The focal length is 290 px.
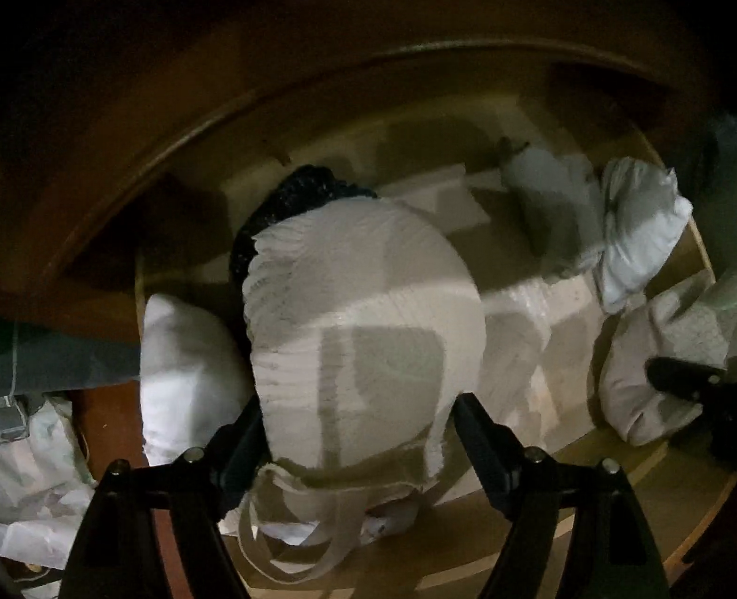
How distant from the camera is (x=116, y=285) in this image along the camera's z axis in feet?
0.408

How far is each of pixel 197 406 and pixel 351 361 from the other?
62 mm

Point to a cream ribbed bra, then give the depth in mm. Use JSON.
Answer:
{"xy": [364, 320], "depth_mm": 86}

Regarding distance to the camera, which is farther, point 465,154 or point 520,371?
point 465,154

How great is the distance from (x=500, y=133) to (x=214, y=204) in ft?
0.766

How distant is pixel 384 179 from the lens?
18.6 cm

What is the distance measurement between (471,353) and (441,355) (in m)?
0.018

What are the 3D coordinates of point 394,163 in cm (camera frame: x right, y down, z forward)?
(1.8, -9.6, 18.8)

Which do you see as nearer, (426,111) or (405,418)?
(405,418)

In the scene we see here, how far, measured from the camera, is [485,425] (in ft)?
0.271

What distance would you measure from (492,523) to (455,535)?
2.1 centimetres

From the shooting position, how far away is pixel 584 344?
0.150 meters

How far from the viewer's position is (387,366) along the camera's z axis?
0.286 feet

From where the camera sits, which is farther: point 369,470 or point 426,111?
point 426,111

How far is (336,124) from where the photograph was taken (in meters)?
0.191

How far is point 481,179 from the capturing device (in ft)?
0.586

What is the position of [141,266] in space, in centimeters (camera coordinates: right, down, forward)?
(-13.6, -2.2, 13.5)

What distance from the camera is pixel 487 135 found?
0.185m
